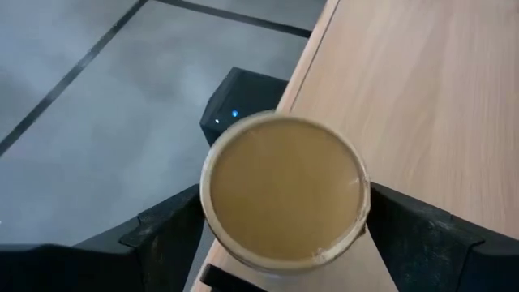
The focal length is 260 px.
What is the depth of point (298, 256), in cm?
8.8
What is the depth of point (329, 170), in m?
0.097
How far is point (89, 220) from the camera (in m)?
1.174
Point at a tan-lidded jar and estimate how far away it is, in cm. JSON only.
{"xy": [285, 182], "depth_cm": 9.6}
